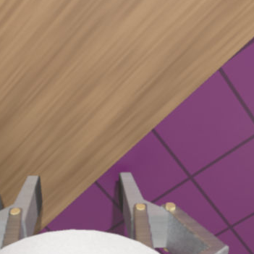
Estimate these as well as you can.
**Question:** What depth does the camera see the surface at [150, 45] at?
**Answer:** 15.9 cm

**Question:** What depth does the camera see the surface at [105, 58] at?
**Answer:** 15.8 cm

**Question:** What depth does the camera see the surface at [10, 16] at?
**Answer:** 14.4 cm

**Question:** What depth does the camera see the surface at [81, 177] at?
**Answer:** 18.2 cm

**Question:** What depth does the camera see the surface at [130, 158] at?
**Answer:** 18.1 cm

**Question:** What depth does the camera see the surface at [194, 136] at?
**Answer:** 18.1 cm

